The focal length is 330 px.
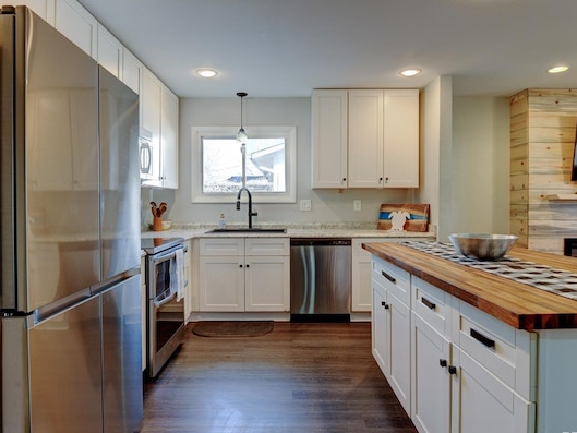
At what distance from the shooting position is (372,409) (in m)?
1.94

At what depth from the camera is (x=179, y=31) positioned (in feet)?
7.36

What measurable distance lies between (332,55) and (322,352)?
2.36 m

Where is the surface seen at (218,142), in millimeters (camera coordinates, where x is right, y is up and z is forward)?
(-813, 861, 3850)

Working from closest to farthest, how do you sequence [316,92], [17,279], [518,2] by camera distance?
[17,279]
[518,2]
[316,92]

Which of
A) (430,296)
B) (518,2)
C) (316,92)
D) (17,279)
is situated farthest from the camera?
(316,92)

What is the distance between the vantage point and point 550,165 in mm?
3539

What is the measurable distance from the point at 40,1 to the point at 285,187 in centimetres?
266

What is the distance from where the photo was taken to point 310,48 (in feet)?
8.23

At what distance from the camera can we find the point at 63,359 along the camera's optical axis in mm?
1139

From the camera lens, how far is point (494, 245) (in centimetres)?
163

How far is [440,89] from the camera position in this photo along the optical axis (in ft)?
10.2

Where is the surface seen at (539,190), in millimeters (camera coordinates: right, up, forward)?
(2621, 275, 3529)

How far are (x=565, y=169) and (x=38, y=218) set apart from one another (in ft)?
14.8

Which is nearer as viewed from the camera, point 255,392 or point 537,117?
point 255,392

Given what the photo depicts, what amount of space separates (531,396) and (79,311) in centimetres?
145

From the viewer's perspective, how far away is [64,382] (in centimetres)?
115

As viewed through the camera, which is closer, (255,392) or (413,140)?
(255,392)

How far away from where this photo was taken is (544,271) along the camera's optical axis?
55.6 inches

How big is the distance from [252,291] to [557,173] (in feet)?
11.2

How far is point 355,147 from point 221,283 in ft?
6.37

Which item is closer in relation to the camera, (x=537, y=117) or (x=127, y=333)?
(x=127, y=333)

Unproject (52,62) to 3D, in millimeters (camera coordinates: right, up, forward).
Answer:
(-764, 498, 1064)
